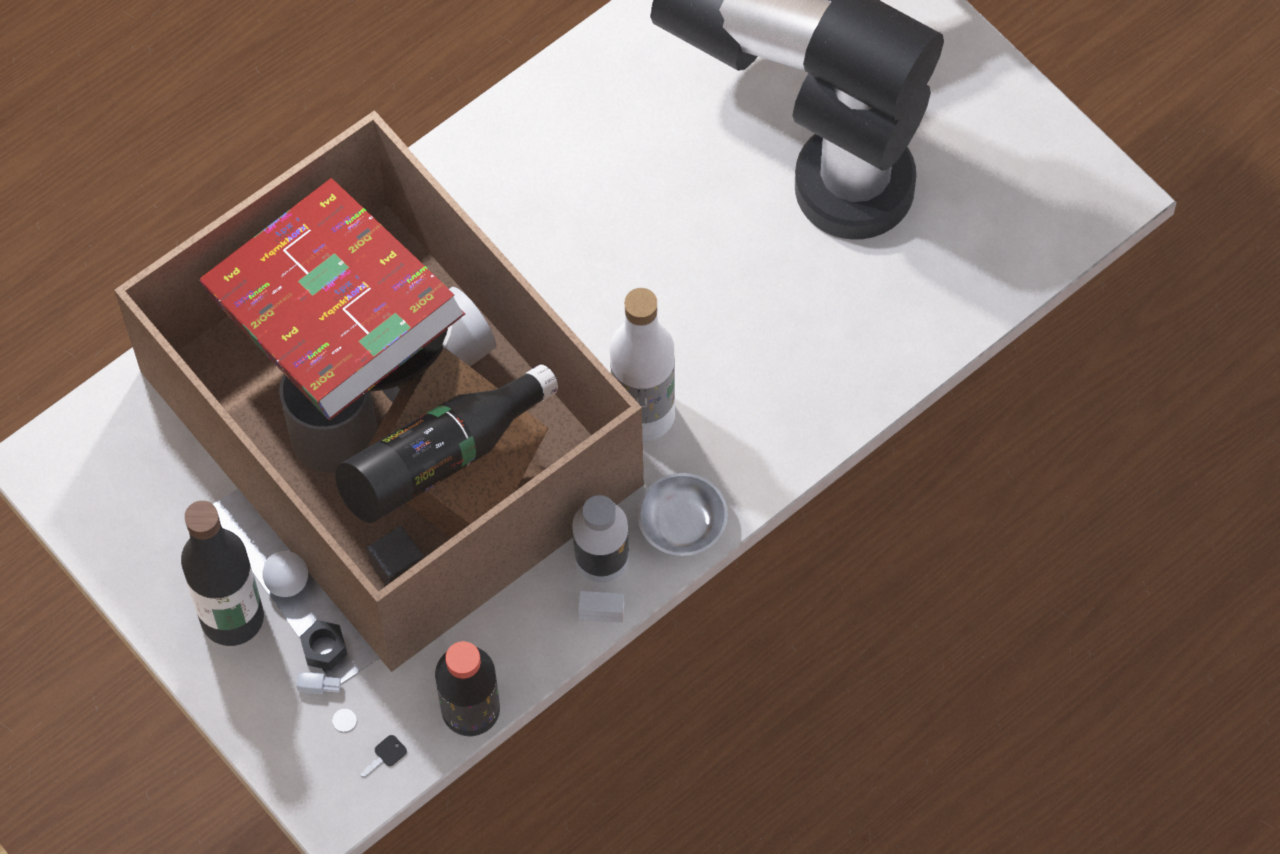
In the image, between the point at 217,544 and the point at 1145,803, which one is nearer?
the point at 217,544

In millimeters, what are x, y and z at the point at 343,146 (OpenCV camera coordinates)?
(-279, -264, 3368)

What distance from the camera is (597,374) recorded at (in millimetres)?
3264

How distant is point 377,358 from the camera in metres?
3.19

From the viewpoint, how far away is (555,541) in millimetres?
3344

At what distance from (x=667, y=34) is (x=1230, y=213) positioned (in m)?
1.07

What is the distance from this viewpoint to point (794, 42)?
3.33 m

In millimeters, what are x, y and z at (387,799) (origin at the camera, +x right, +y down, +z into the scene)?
(-230, 339, 3259)

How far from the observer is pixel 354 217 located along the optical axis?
331.0 cm

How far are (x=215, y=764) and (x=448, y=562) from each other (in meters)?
1.00

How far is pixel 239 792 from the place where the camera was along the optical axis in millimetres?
4096

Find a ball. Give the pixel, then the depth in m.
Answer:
(284,573), 3.309 m

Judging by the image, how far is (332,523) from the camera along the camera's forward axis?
337.4 centimetres

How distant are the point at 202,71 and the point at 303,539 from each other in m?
1.37

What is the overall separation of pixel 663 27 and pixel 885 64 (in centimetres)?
27.1

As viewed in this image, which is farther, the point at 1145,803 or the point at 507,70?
the point at 507,70

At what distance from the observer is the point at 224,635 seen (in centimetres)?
330.2

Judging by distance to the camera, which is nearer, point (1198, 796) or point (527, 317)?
point (527, 317)
